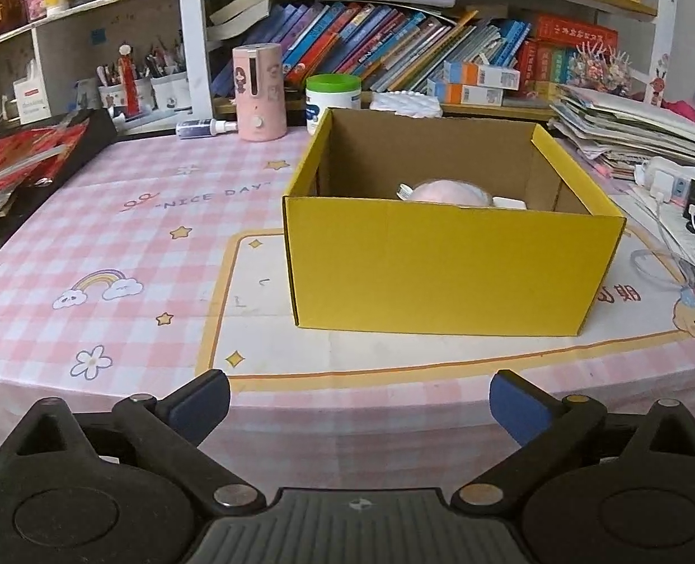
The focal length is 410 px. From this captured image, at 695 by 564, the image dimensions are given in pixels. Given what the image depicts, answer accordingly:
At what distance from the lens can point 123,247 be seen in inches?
16.65

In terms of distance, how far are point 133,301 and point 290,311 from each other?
0.498ft

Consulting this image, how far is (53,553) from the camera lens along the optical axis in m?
0.04

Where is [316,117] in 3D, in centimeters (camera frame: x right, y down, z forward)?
(-5.1, -26.4, 63.5)

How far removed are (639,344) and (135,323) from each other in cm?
44.6

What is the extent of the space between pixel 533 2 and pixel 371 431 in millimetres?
953

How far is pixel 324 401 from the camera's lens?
10.89 inches

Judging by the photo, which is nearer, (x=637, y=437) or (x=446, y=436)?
(x=637, y=437)

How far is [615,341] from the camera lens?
309mm

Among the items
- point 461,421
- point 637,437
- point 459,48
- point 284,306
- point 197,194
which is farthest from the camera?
point 459,48

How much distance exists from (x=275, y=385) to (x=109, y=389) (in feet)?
0.43

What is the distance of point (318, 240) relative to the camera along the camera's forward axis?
274 mm

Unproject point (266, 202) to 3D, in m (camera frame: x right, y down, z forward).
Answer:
(-0.098, -0.096, 0.493)

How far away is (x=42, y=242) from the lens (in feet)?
1.43

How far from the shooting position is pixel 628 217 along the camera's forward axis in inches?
18.97

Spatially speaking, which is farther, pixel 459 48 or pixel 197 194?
pixel 459 48

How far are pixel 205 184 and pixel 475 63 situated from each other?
1.831 ft

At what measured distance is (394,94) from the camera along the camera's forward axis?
688 millimetres

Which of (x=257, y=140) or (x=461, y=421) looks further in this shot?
(x=257, y=140)

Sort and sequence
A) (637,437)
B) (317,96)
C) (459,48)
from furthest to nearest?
(459,48) > (317,96) > (637,437)

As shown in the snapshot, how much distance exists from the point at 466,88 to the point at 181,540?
0.82 m

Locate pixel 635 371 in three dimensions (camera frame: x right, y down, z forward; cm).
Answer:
(23.8, 7.6, 28.1)

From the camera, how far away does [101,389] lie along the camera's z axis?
274 mm
